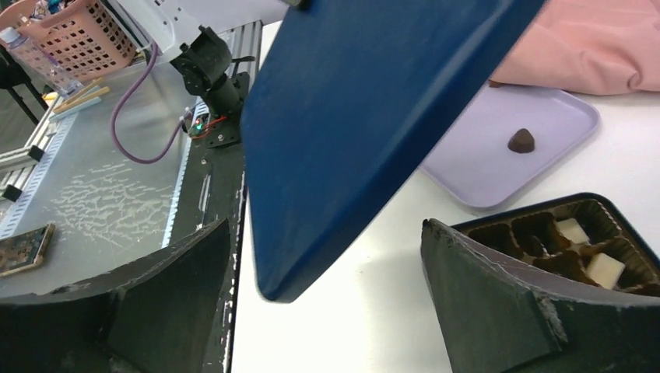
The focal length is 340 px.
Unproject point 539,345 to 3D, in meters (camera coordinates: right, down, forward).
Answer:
(0.042, 0.032, 0.067)

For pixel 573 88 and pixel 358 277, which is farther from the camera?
pixel 573 88

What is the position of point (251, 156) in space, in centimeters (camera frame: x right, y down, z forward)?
(-5.3, -2.1, 22.9)

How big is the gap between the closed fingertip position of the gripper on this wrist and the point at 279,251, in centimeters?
2.6

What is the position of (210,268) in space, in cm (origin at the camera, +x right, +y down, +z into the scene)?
(-4.3, 3.0, 12.2)

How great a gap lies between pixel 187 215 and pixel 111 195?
0.191 meters

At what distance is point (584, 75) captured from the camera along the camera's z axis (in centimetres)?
42.6

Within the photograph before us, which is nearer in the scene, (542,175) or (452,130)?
(542,175)

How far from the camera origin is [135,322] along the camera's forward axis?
0.250 ft

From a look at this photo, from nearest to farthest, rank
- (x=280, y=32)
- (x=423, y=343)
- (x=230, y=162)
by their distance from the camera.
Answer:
(x=280, y=32), (x=423, y=343), (x=230, y=162)

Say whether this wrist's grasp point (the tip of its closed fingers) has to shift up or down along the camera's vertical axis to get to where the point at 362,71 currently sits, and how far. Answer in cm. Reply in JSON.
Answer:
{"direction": "up", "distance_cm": 6.3}

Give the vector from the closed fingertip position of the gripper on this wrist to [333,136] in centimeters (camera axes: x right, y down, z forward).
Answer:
(0.4, -3.8, -1.0)

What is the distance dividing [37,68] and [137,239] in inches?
24.00

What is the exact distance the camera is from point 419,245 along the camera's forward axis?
0.401 m

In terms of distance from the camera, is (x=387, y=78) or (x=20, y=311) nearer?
(x=20, y=311)

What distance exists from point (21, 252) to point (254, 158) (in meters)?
0.597

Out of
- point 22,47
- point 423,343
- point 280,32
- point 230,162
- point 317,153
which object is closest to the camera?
point 317,153

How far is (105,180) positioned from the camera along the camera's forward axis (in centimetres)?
63.2

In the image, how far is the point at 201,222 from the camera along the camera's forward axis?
507 millimetres

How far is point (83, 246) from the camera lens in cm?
54.7

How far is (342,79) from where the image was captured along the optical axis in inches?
5.76

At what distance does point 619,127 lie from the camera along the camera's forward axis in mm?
416

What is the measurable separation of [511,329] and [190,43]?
0.565m

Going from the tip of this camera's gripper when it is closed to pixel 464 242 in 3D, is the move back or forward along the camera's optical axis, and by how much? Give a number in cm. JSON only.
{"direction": "back", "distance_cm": 3.8}

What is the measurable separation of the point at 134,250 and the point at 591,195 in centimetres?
59.2

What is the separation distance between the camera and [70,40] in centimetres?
78.5

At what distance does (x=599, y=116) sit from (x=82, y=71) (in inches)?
42.40
